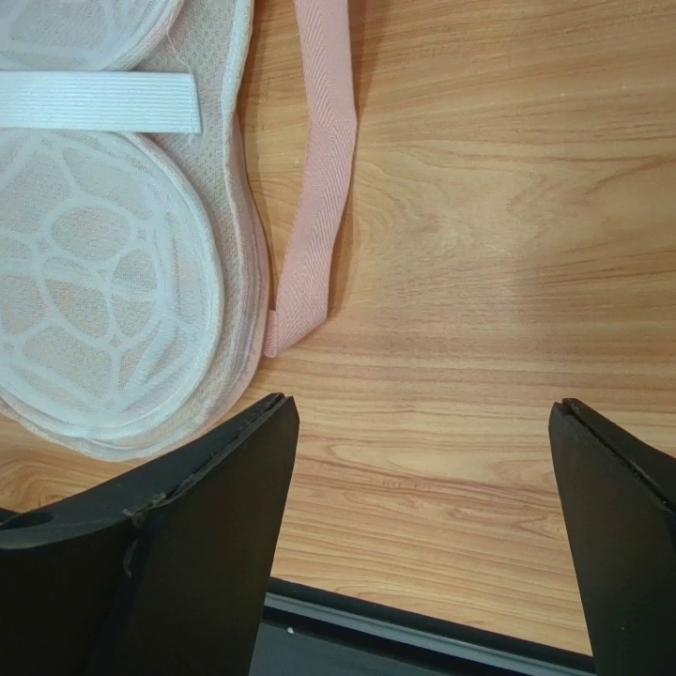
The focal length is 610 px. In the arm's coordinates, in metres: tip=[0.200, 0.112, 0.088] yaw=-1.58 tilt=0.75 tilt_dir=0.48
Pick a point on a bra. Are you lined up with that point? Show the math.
Bra: at (36, 142)
Spot straight below the gripper: (510, 336)
Error right in the picture ≈ -0.215 m
Error up in the picture ≈ 0.075 m
Picture right, in the arm's axes = (cos(yaw), sin(yaw)) = (cos(-1.58), sin(-1.58)) = (-0.009, -1.000)
Picture up, in the arm's axes = (-sin(yaw), cos(yaw)) = (1.000, -0.009)
Move = error right × picture right + error up × picture up = -0.215 × (-0.009, -1.000) + 0.075 × (1.000, -0.009) = (0.077, 0.214) m
Target = tip + move = (0.200, 0.112) + (0.077, 0.214) = (0.277, 0.326) m
Length of the move = √(0.077² + 0.214²) = 0.227 m
Lined up (within 0.02 m)? 0.227 ≥ 0.02, so no
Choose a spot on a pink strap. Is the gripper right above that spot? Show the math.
Pink strap: at (331, 134)
Spot straight below the gripper: (510, 336)
Error right in the picture ≈ -0.071 m
Error up in the picture ≈ 0.073 m
Picture right, in the arm's axes = (cos(yaw), sin(yaw)) = (cos(-1.58), sin(-1.58)) = (-0.009, -1.000)
Picture up, in the arm's axes = (-sin(yaw), cos(yaw)) = (1.000, -0.009)
Move = error right × picture right + error up × picture up = -0.071 × (-0.009, -1.000) + 0.073 × (1.000, -0.009) = (0.074, 0.070) m
Target = tip + move = (0.200, 0.112) + (0.074, 0.070) = (0.274, 0.182) m
Length of the move = √(0.074² + 0.070²) = 0.102 m
Lined up (within 0.02 m)? 0.102 ≥ 0.02, so no
